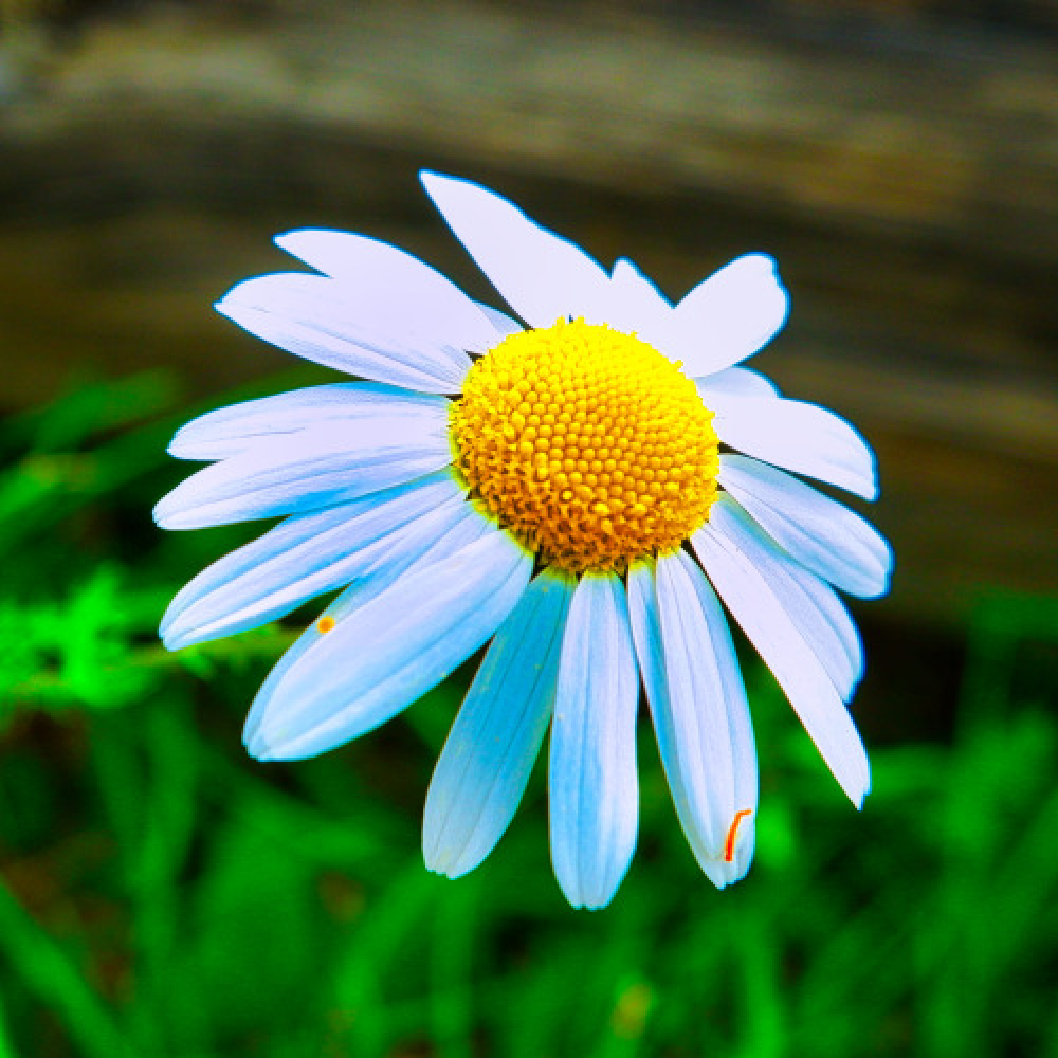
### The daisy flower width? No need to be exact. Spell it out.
Two inches

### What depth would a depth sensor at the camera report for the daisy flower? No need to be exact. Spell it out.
Four inches

